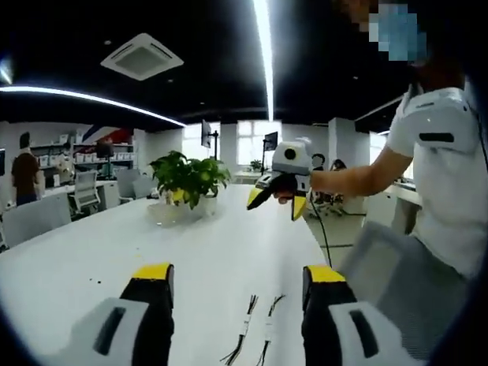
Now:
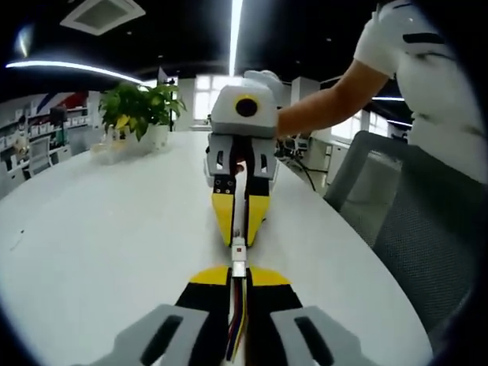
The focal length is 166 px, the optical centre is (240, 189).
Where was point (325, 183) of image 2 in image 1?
[364, 228]
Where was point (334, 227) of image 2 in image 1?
hidden
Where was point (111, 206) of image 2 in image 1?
[179, 275]
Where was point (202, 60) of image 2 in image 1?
[242, 107]
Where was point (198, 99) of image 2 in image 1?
[240, 145]
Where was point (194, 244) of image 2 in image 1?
[239, 309]
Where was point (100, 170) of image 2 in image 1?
[159, 233]
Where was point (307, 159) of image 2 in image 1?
[347, 205]
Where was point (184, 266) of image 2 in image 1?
[232, 321]
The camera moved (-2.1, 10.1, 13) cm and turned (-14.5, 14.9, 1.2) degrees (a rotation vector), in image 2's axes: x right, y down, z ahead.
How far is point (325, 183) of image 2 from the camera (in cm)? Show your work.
Match in image 1: (364, 228)
Lens distortion: too large to triangulate
Estimated depth ≈ 285.5 cm
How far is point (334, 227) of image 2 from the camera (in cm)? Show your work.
Match in image 1: hidden, so can't triangulate
Estimated depth ≈ 22.2 cm
